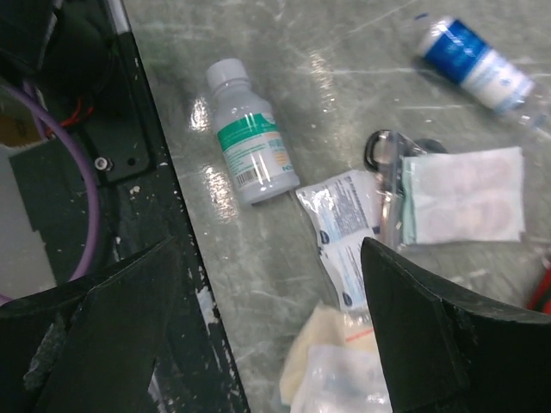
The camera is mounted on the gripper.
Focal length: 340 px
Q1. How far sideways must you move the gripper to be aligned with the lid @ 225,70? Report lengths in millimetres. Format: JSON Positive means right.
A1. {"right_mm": -36}

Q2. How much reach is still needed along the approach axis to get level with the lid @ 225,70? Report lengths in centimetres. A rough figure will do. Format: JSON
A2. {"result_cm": 14}

